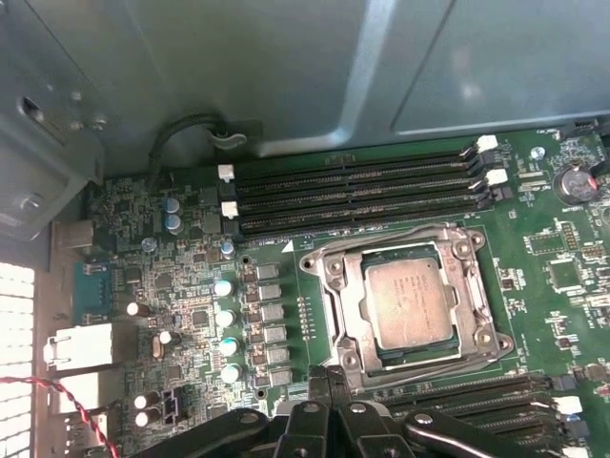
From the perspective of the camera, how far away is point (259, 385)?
0.183 m

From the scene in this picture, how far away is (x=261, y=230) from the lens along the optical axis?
20.0 cm

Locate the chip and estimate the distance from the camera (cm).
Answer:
[412,305], 18.9 cm

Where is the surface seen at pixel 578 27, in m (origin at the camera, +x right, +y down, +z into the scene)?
(0.110, -0.083, 0.150)

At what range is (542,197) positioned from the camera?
21.6 cm

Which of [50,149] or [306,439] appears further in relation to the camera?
[50,149]

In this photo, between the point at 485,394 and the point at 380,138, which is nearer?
the point at 485,394

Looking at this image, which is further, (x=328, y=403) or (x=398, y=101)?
(x=398, y=101)

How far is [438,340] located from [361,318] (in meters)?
0.039

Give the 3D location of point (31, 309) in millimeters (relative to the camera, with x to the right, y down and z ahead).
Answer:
(-111, 31, 152)

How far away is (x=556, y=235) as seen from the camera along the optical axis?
0.211 m

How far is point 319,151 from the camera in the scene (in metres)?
0.219

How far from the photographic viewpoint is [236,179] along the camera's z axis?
0.207 metres

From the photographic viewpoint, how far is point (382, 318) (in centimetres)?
18.7

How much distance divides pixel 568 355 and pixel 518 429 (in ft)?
0.161

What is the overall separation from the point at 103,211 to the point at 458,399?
20.7 cm

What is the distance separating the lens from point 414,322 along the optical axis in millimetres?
187

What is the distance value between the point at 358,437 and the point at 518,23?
0.511ft

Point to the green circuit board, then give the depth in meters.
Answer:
(192, 316), 0.190 meters
